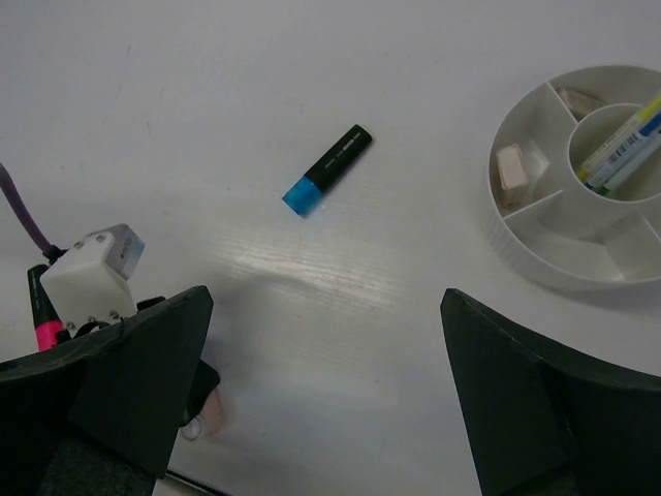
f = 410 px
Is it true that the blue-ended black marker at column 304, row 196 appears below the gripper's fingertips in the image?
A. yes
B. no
B
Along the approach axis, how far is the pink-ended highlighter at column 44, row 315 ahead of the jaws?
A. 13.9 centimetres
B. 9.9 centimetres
A
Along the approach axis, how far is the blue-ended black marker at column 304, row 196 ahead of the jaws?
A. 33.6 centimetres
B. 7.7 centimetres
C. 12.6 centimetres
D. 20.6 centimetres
D
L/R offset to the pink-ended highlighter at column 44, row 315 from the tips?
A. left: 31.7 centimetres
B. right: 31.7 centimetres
A
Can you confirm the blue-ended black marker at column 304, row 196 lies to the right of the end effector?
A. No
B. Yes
A
